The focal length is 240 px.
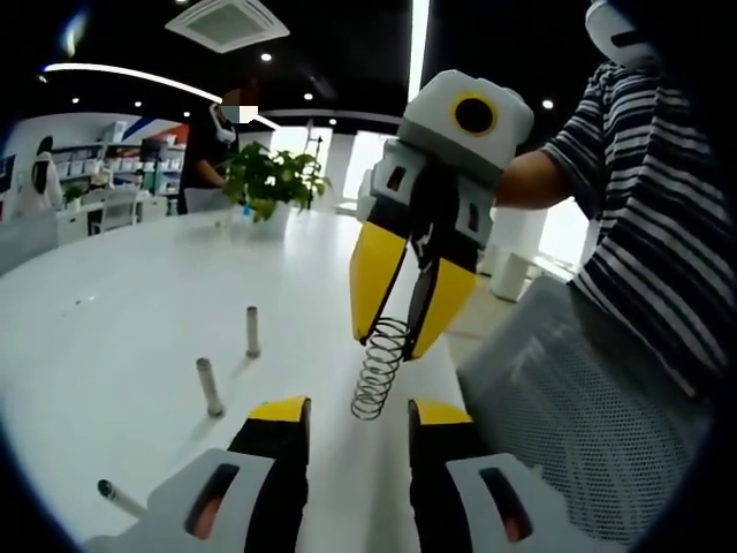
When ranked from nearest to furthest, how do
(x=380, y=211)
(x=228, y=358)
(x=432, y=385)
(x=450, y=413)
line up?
(x=450, y=413)
(x=380, y=211)
(x=228, y=358)
(x=432, y=385)

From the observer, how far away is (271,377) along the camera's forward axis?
218 millimetres

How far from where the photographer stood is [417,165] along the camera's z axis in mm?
133

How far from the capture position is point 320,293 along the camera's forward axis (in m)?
0.43

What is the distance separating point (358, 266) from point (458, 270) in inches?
1.80

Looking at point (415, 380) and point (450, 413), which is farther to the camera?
point (415, 380)

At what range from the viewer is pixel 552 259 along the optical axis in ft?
10.41

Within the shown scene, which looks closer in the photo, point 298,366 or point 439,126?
point 439,126

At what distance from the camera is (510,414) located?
20.4 centimetres

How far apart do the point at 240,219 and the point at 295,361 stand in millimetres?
1003

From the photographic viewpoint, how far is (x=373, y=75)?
103.16 inches

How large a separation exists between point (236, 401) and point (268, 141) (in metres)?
5.64

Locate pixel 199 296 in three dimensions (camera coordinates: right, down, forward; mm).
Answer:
(-263, 18, 325)

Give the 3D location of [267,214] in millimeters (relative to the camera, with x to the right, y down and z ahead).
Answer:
(-311, -225, 713)

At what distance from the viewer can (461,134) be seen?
11.7 centimetres

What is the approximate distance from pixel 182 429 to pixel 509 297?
12.512ft

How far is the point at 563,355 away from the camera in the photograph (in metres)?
0.18

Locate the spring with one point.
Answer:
(378,371)
